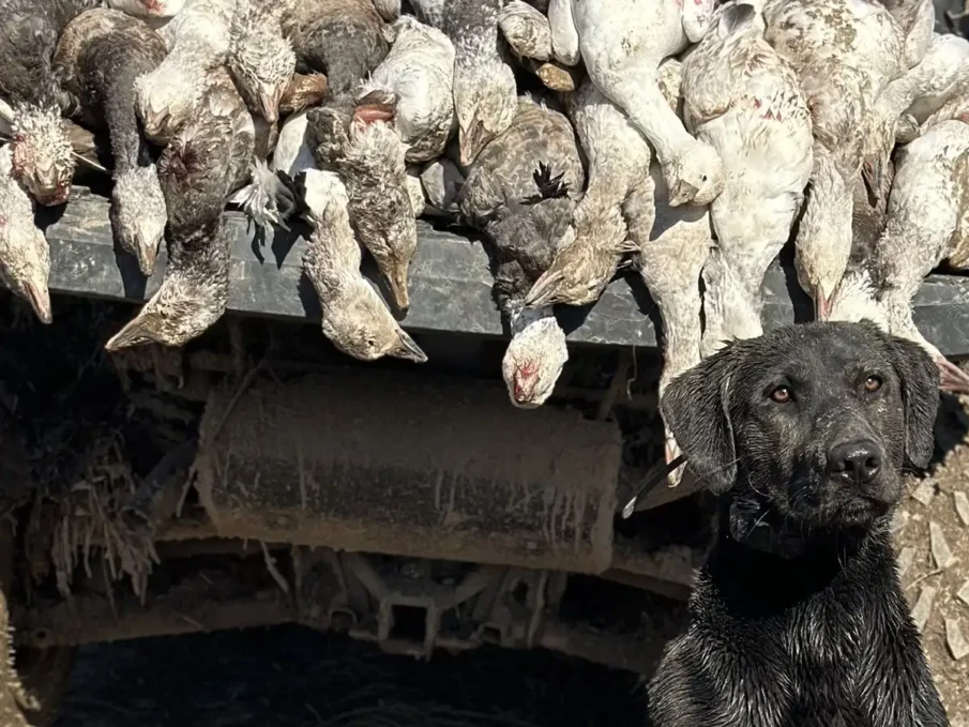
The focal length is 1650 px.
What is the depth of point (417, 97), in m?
3.771
